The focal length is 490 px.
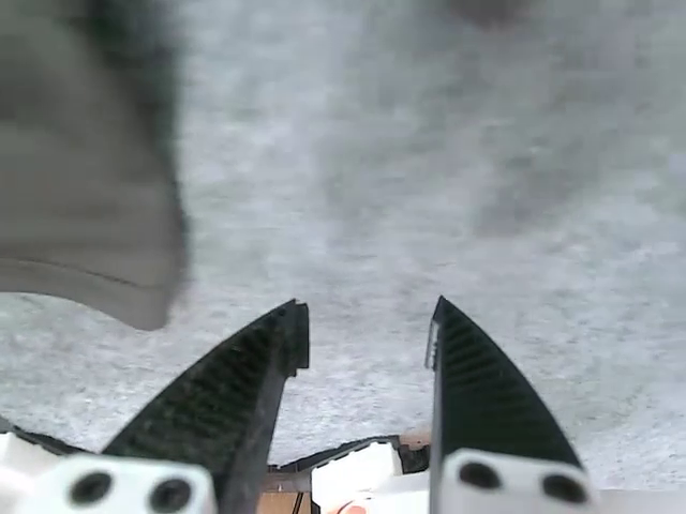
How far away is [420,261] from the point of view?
142mm

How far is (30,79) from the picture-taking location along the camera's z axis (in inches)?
3.75

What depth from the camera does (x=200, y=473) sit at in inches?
2.95

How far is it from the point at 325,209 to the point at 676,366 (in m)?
0.173

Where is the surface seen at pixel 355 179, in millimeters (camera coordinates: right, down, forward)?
(5, -18, 118)

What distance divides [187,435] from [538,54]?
98 mm

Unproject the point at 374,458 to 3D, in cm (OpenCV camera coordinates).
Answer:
(1.9, 10.2, 24.2)

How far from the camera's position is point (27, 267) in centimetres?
13.5

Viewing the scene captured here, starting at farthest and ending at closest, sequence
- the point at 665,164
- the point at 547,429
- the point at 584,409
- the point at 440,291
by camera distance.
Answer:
the point at 584,409
the point at 440,291
the point at 665,164
the point at 547,429

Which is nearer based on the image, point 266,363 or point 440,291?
point 266,363

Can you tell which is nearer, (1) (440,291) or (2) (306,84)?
(2) (306,84)

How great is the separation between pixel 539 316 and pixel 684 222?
5.2cm

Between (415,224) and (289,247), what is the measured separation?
35 mm

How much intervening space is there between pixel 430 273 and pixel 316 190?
4.8 cm

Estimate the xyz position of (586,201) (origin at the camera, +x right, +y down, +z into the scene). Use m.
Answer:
(0.065, -0.013, 0.127)

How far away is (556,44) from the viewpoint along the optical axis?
95mm

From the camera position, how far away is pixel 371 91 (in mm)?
101

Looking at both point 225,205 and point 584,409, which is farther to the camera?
point 584,409

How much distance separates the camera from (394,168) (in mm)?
116

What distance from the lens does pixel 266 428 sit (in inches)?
4.01

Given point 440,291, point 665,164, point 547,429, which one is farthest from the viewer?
point 440,291

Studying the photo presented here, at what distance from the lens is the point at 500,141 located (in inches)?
4.39
